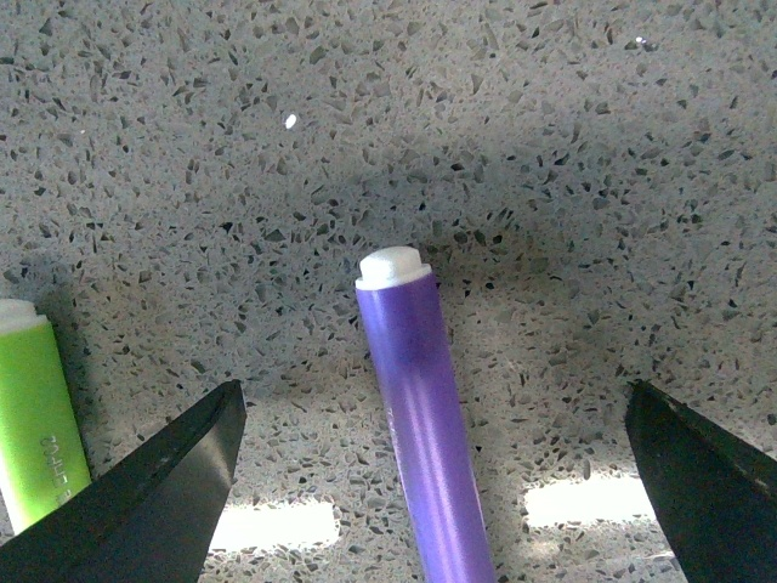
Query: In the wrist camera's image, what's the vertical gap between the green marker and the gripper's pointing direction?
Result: The up/down move of the end effector in its own frame that lines it up with the green marker is 12 mm down.
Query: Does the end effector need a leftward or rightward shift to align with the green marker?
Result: To grasp the green marker, the jaws have to slide left.
